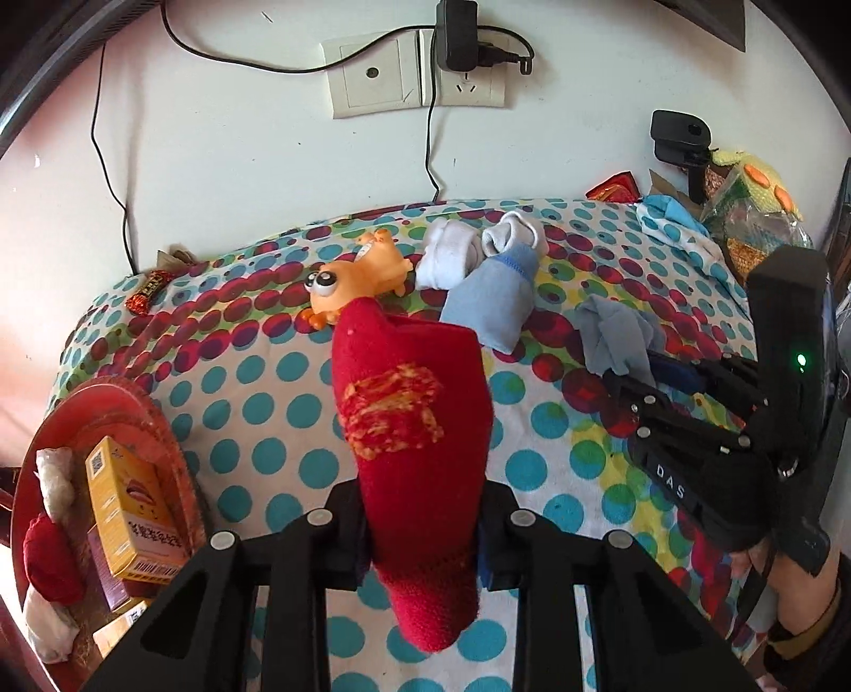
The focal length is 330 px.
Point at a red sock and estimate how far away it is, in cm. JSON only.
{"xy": [412, 395], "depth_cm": 8.6}
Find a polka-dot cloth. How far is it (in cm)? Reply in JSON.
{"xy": [238, 373], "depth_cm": 21.2}
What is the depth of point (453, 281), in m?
0.216
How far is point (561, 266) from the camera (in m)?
0.260
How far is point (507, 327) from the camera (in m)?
0.192
